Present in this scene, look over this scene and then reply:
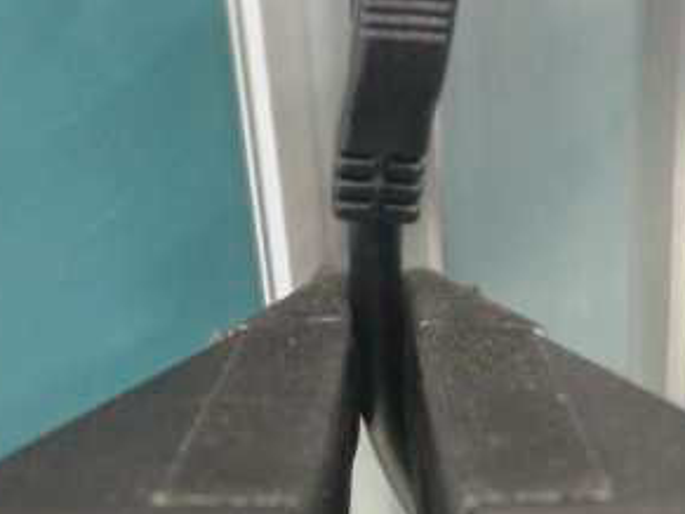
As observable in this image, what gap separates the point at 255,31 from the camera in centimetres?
18.0

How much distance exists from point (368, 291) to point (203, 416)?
5.0 centimetres

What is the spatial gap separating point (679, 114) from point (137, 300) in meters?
0.073

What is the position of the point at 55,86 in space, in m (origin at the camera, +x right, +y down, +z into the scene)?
(-0.034, -0.020, 0.179)

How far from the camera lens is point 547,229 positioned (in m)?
0.199

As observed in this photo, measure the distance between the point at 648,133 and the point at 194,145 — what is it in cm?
5.7

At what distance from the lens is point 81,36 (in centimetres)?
17.7

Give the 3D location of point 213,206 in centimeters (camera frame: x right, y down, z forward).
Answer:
(-1.6, -0.6, 19.1)

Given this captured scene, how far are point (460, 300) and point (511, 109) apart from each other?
0.054m

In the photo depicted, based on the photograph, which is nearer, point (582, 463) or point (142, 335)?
point (582, 463)

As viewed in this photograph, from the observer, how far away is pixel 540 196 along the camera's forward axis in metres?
0.197

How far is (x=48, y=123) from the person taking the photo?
0.182m

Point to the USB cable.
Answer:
(391,128)

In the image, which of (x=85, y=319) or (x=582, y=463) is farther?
(x=85, y=319)

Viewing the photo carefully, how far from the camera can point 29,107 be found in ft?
0.592

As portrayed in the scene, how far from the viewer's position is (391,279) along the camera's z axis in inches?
6.03

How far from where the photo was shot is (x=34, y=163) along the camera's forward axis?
18.5 cm
